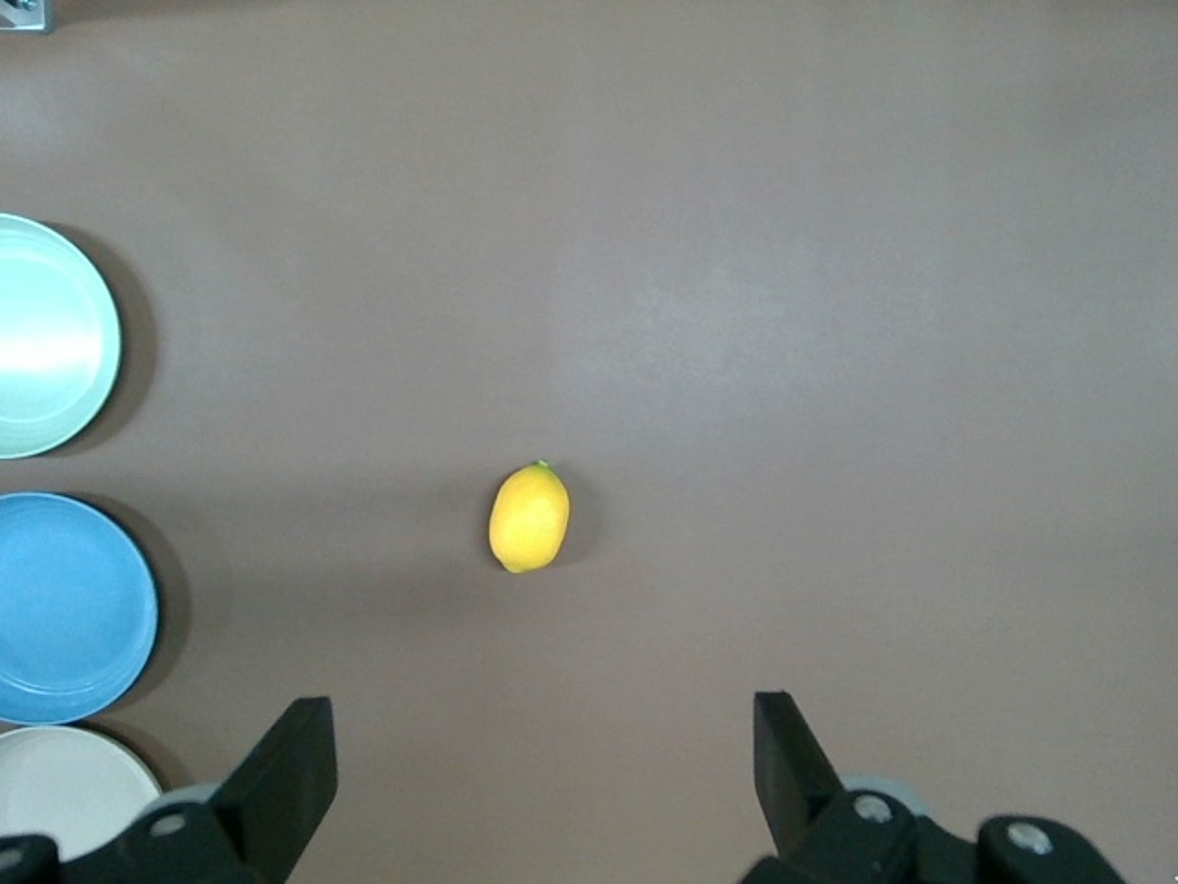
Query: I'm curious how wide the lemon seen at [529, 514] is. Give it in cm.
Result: 6.0cm.
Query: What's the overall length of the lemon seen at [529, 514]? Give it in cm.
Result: 8.4cm.
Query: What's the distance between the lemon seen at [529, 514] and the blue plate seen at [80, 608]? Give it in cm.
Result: 40.2cm.
